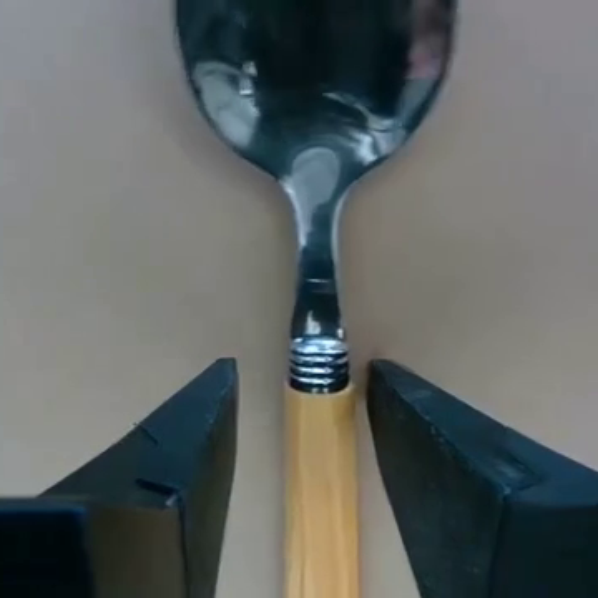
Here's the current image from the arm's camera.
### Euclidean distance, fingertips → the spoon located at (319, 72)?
6.0 cm

